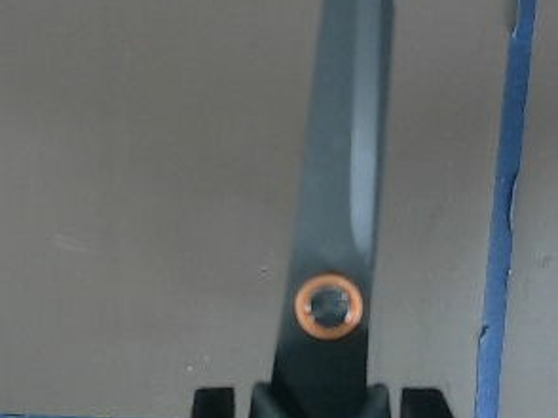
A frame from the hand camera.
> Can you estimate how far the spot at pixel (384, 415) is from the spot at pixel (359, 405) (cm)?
around 0.4 cm
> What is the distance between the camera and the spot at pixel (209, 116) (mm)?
around 368 mm
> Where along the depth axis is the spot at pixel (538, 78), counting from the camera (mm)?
around 372 mm
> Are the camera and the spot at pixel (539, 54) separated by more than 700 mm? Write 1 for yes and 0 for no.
0
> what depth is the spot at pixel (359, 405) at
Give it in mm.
around 141 mm
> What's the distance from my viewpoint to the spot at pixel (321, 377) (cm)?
around 14.1 cm
